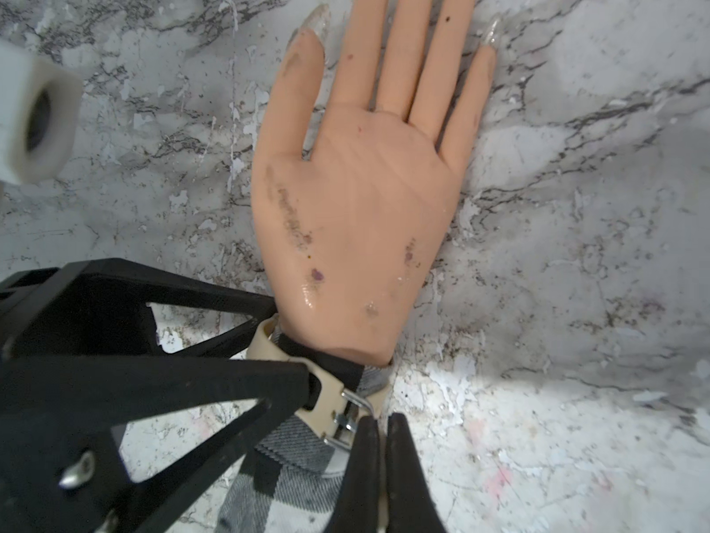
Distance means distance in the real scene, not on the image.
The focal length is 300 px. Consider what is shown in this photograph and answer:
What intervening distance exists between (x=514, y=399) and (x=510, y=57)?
14.7cm

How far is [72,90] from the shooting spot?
0.238ft

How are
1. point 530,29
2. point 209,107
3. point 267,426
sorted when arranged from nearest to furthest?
point 267,426 → point 530,29 → point 209,107

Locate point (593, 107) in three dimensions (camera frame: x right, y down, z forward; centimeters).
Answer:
(10.3, -6.4, 12.1)

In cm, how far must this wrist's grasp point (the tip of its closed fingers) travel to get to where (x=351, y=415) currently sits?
2.0

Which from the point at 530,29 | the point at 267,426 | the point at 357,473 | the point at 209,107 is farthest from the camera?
the point at 209,107

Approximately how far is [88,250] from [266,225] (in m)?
0.196

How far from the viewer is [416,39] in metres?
0.125

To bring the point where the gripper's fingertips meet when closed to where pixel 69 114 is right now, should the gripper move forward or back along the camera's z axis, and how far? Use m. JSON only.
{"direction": "back", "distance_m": 0.022}

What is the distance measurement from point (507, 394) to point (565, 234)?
0.239 ft

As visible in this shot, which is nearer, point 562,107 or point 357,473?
point 357,473

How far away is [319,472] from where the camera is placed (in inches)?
4.98

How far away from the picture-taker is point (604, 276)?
0.121 metres

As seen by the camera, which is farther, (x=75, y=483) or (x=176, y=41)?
(x=176, y=41)

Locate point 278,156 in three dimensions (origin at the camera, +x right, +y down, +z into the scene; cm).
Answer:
(-2.8, -3.8, 11.3)

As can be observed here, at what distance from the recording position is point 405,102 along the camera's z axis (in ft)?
0.414

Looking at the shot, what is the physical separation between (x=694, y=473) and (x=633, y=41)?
0.167m

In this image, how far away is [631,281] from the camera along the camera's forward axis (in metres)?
0.118

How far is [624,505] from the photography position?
0.394 ft

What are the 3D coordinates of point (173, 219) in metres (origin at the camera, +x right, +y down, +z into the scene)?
(-0.116, -0.028, 0.199)

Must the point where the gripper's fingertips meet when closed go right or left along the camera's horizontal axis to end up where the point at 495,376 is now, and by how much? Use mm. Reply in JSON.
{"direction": "right", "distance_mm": 60}

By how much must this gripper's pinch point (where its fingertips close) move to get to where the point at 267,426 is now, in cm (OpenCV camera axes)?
(-3.7, 0.2, 1.1)

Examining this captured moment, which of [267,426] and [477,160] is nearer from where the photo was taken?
[267,426]

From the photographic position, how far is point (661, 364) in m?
0.115

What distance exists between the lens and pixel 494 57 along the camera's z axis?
13.0 cm

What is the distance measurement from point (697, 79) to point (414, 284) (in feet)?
0.446

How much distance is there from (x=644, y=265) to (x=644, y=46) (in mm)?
84
